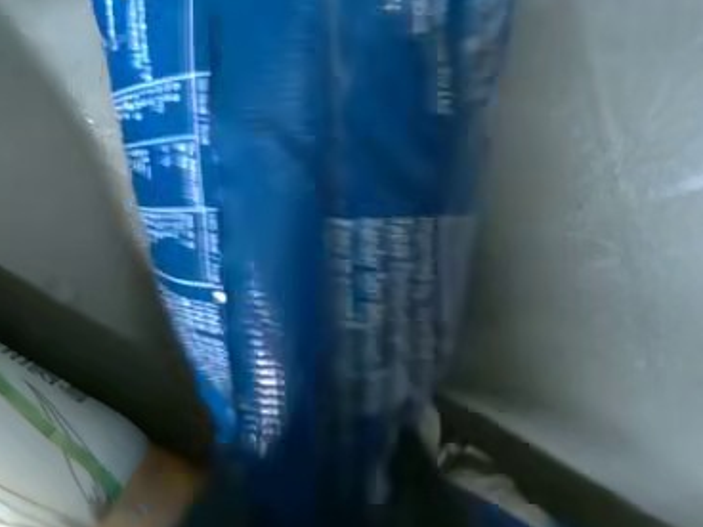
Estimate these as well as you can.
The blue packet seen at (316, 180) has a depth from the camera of 0.072 m.
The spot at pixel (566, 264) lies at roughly 0.107 m from the camera.
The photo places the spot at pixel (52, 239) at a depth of 0.112 m.
